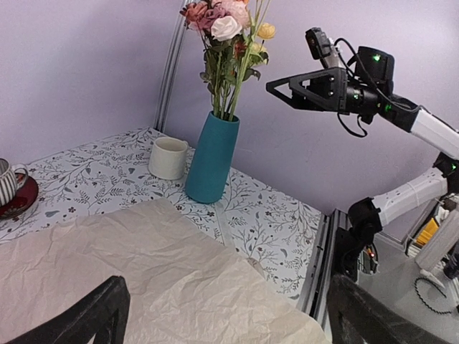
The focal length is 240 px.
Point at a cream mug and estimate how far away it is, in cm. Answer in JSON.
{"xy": [168, 159], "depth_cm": 60.7}
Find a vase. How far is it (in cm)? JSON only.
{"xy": [211, 164], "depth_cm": 54.1}
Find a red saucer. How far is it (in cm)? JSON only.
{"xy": [26, 196], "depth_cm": 39.4}
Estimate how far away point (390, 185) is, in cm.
65.2
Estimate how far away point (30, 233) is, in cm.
33.7
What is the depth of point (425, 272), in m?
0.528
